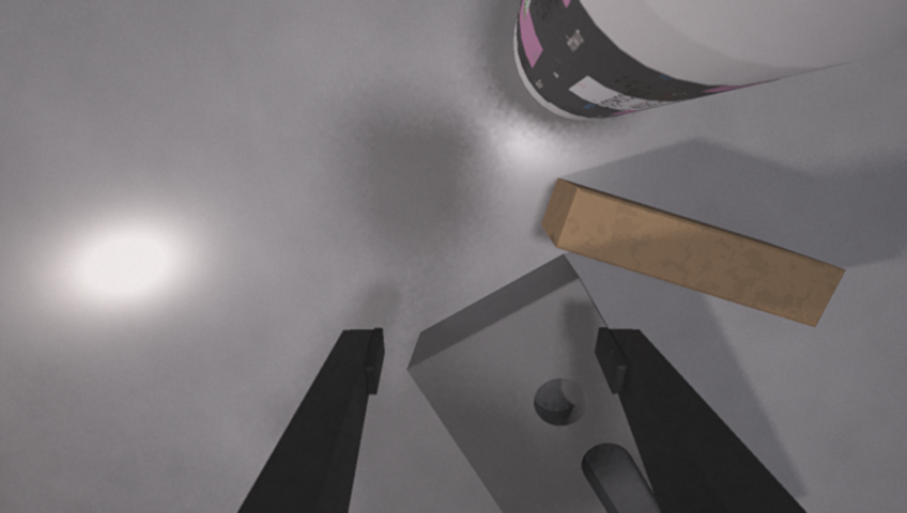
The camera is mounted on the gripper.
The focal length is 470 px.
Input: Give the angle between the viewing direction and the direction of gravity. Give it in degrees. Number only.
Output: 14
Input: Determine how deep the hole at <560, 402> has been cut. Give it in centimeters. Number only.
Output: 1
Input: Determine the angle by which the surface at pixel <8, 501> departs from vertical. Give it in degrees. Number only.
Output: 90
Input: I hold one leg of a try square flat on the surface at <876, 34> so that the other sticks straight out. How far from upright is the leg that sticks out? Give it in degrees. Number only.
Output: 67
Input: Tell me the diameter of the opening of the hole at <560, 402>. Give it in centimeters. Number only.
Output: 2
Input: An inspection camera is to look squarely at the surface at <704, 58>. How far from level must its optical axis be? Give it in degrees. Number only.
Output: 0
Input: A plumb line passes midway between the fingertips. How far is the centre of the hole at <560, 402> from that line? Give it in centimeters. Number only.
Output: 5
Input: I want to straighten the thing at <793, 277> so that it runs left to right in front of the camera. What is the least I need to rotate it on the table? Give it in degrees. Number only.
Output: 17
